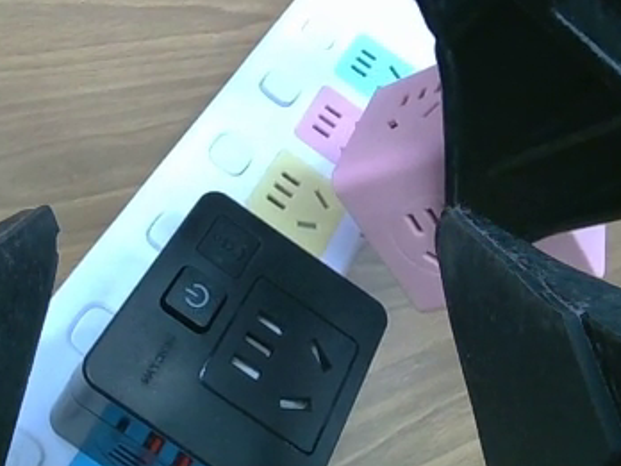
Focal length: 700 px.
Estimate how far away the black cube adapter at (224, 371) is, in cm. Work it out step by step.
True size ≈ 5.8 cm
Edge pixels: (125, 303), (333, 447)
Size in the image = √((333 - 125)² + (447 - 303)²) = 253 px
Distance from the camera = focal length × true size / size in the image = 700 × 5.8 / 253 = 16.0 cm
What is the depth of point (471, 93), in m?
0.162
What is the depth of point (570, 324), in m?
0.086
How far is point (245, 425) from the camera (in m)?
0.154
